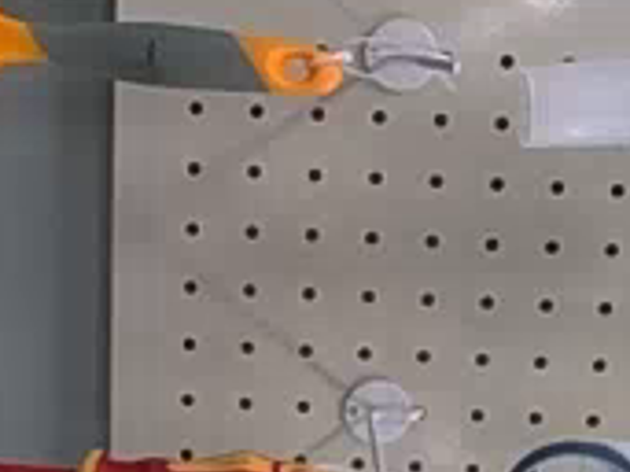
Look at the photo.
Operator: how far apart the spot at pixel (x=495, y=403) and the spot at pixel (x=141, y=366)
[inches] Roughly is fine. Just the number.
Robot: 7
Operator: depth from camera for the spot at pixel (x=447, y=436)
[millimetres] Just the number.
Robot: 404
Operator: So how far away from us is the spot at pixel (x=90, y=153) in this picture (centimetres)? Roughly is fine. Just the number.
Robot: 41
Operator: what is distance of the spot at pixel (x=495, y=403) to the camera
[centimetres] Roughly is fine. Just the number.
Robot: 40
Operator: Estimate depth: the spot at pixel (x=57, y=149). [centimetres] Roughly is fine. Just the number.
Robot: 41
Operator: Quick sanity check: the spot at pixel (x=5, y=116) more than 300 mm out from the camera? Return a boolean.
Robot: True
